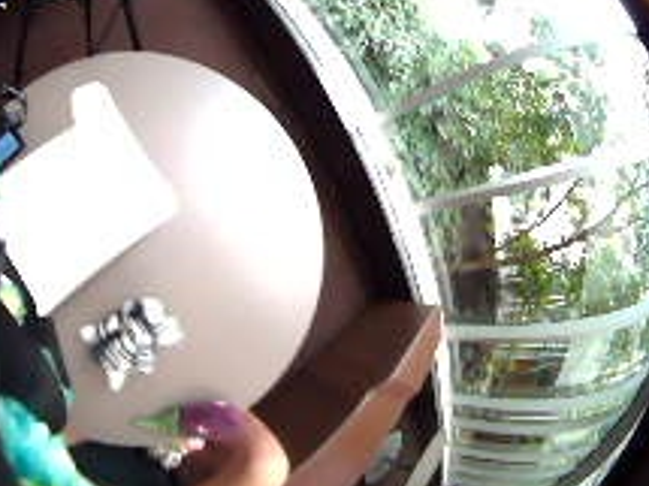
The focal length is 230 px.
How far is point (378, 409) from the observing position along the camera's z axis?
0.919 m

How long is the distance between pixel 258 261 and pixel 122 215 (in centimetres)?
30.1

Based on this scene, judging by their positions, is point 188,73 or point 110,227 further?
point 188,73

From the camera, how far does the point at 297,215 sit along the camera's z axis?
601 millimetres

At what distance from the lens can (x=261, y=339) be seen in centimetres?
50.0

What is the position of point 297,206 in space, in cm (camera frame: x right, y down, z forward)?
(-7.1, -9.7, 60.3)

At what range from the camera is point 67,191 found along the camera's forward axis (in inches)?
7.96

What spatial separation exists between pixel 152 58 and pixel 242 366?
2.436 feet

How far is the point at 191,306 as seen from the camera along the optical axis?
1.280ft

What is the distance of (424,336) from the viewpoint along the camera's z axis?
116.4cm

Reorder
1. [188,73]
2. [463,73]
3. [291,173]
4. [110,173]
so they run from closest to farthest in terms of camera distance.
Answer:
[110,173] → [188,73] → [291,173] → [463,73]

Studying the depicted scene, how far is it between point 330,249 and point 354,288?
324 millimetres

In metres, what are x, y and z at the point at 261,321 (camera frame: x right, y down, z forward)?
(-0.140, 0.185, 0.502)

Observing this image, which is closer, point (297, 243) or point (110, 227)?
point (110, 227)

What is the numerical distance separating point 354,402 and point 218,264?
0.781 metres

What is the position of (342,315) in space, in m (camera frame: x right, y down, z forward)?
(0.117, 0.435, 1.364)

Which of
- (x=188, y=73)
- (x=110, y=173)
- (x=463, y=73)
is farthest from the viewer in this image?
(x=463, y=73)

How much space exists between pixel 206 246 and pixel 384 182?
3.545 feet

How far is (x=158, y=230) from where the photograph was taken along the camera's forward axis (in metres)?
0.347

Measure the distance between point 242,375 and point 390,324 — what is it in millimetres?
978

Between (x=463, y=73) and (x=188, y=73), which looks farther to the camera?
(x=463, y=73)

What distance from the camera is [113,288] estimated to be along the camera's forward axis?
0.282 m

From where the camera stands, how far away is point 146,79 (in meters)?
0.308
